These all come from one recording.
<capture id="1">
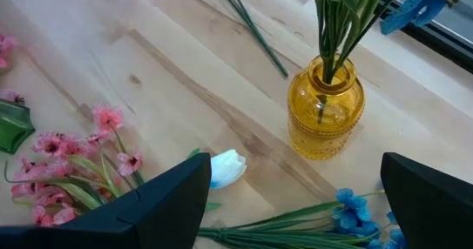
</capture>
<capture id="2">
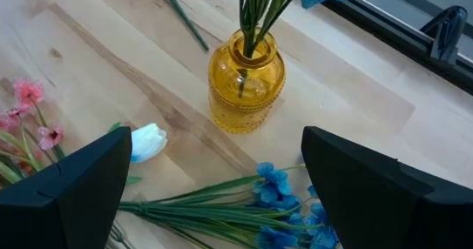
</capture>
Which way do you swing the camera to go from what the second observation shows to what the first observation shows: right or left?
left
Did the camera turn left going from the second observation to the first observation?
yes
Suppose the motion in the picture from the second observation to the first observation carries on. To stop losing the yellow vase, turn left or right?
right
